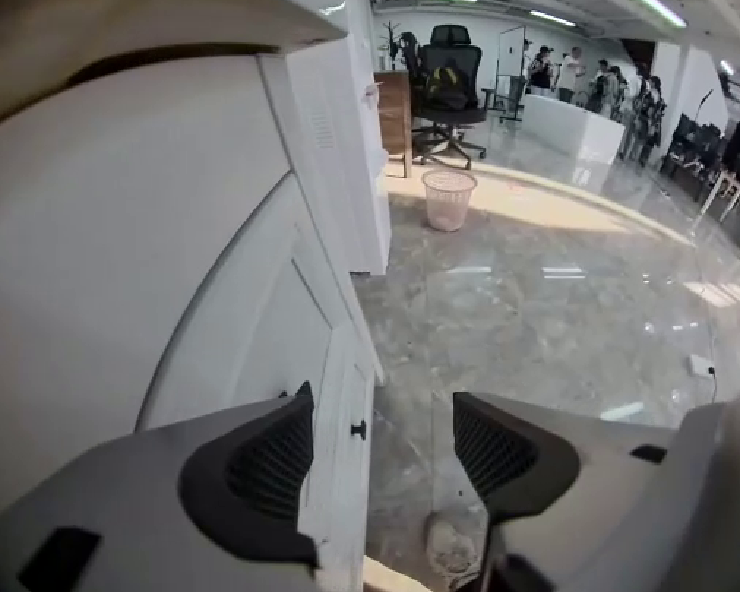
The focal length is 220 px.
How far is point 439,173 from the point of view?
1043 mm

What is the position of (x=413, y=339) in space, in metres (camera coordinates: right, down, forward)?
(0.151, 0.156, 0.762)

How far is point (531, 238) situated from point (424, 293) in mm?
714

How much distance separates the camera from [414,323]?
800mm

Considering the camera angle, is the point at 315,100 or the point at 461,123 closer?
the point at 315,100

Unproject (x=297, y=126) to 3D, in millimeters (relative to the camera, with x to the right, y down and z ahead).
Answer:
(-69, -156, 171)

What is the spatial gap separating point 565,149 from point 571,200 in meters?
1.632

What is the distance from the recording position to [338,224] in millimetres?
789

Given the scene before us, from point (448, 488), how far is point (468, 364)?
1.245 ft

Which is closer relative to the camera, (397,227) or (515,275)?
(515,275)

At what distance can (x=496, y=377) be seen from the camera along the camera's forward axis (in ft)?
2.057

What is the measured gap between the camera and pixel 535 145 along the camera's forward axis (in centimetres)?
200.1

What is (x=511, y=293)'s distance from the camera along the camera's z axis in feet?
2.662

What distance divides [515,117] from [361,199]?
418.4 cm

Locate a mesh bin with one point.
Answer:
(448, 199)

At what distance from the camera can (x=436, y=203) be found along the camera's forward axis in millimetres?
1010

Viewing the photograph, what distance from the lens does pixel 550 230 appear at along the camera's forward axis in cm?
101.9

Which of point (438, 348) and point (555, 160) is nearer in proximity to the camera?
point (438, 348)

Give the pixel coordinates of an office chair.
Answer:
[468, 59]
